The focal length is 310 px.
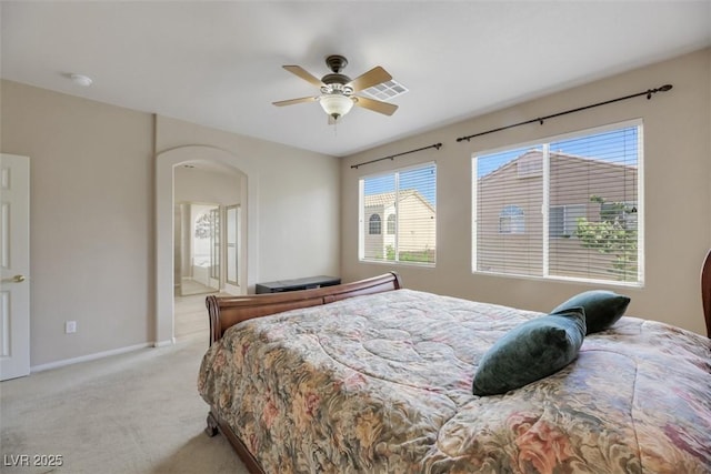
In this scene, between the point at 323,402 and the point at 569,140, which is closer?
the point at 323,402

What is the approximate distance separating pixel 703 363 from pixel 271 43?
301cm

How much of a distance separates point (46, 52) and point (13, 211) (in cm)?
145

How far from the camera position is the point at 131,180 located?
3.57 meters

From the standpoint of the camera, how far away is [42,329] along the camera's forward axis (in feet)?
10.00

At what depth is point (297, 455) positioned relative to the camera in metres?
1.25

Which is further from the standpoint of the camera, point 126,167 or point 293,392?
point 126,167

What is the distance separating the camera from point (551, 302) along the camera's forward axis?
3221 mm

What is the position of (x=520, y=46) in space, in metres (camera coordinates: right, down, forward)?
(1.28, -1.48, 2.38)

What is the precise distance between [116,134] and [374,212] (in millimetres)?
3644

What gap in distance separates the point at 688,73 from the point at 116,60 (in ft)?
15.4

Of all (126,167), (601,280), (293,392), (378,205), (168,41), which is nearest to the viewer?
(293,392)

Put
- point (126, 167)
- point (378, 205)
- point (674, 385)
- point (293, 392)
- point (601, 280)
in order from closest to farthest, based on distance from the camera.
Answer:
point (674, 385), point (293, 392), point (601, 280), point (126, 167), point (378, 205)

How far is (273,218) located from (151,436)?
3.27 m

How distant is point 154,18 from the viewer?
2.07 metres

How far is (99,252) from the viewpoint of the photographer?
337 cm

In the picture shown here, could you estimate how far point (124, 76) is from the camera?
2805 millimetres

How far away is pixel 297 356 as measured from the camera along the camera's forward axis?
4.78 feet

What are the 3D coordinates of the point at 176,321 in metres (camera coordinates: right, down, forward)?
(-2.84, 1.34, 4.84)

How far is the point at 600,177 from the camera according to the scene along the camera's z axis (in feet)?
9.68

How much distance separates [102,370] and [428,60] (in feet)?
13.8

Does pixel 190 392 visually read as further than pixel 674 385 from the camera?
Yes

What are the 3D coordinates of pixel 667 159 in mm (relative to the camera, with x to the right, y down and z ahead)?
(2622, -654, 2572)
